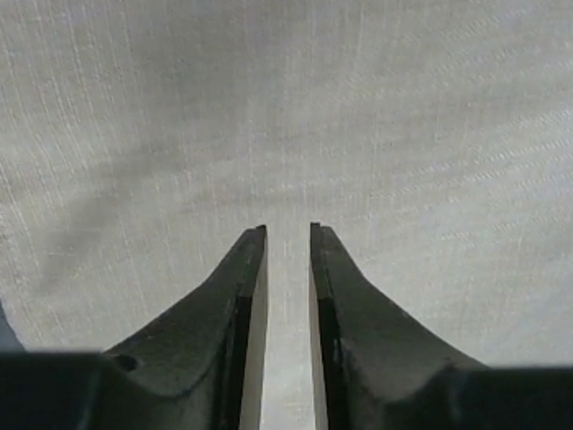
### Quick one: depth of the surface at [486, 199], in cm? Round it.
20

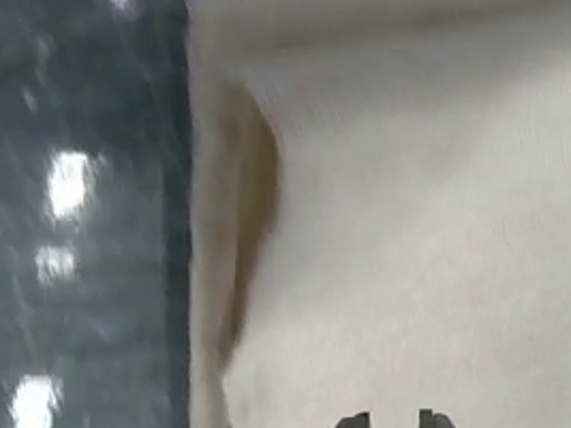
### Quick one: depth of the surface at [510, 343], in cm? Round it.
25

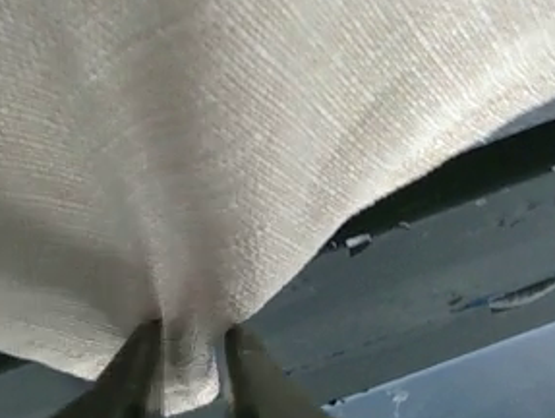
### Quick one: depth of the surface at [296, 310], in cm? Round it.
20

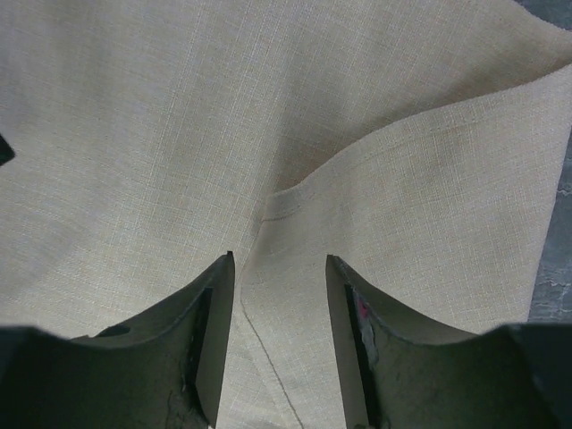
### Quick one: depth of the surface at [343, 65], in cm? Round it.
16

